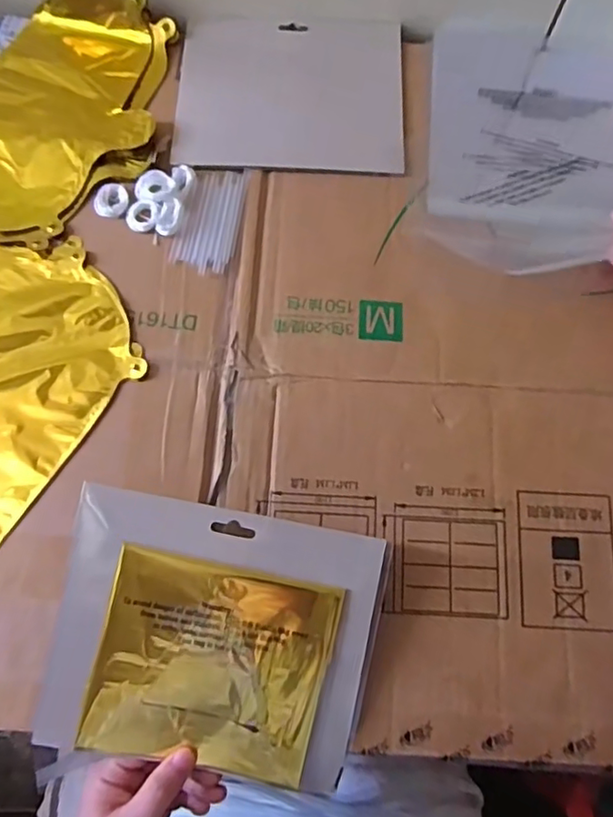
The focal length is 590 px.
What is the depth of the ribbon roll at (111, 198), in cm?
46.7
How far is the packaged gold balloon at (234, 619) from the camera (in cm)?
37.5
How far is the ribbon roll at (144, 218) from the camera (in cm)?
46.3
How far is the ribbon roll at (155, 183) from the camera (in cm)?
46.9
